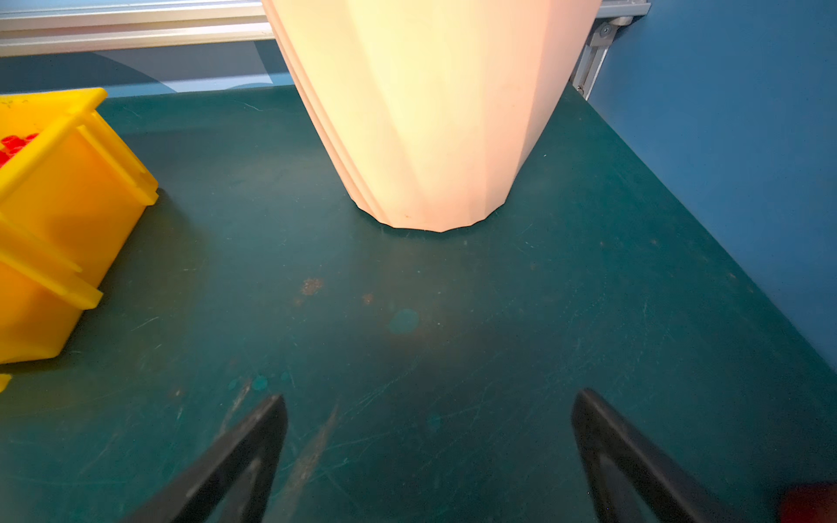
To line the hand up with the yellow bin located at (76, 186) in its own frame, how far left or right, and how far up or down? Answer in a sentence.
Aligning the claw with the yellow bin located at (76, 186) in the gripper's own frame takes 228 millimetres to the left and 38 millimetres up.
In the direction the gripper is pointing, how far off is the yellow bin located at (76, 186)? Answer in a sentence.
In the gripper's forward direction, the gap from the tips to the yellow bin located at (76, 186) measures 126 millimetres.
